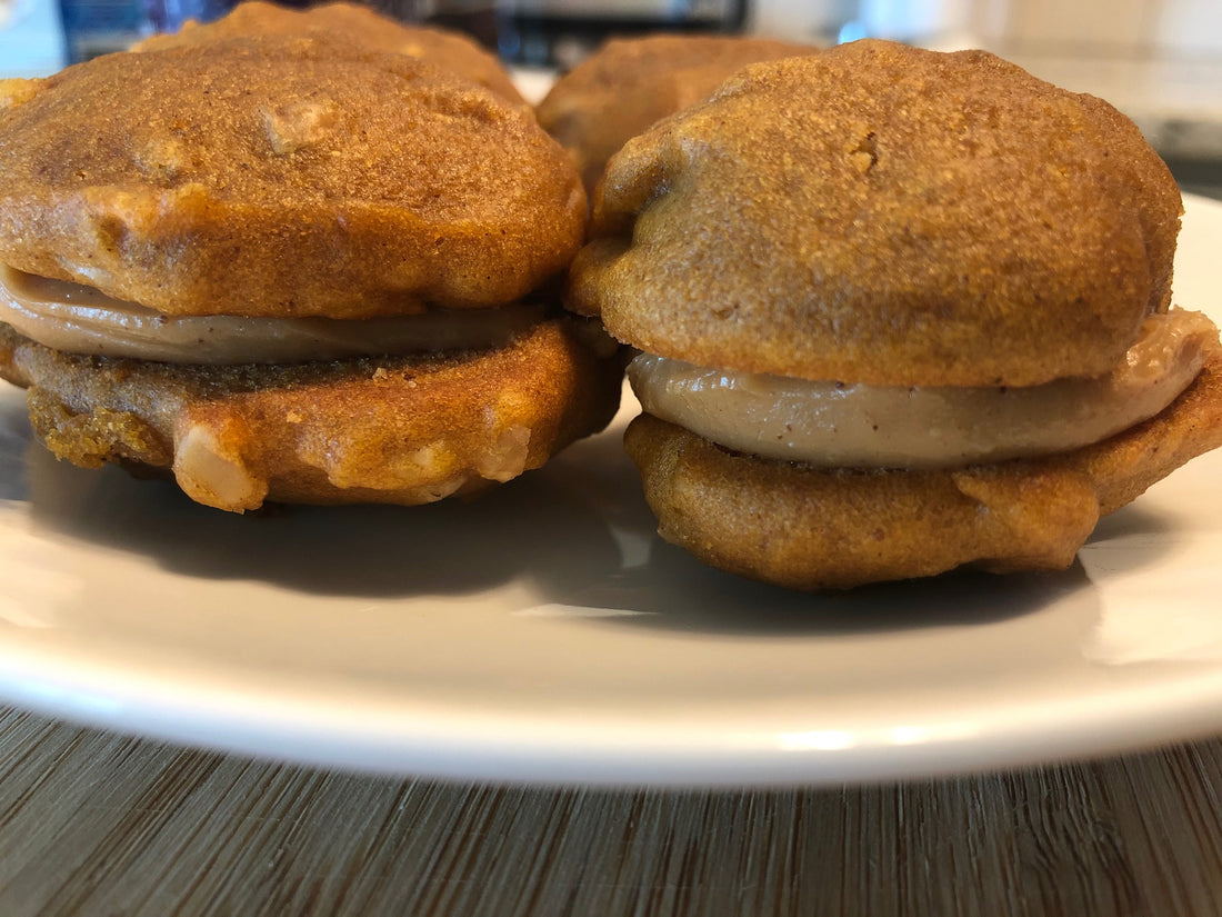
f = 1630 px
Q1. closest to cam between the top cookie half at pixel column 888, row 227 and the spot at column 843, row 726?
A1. The spot at column 843, row 726.

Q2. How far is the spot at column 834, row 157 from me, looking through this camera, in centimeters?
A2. 16.4 cm.

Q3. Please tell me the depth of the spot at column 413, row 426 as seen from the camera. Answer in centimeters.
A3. 17.3 cm.

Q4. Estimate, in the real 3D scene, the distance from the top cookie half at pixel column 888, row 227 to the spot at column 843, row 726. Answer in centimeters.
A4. 5.1 cm.

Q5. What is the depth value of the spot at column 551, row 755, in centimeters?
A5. 13.4 cm.

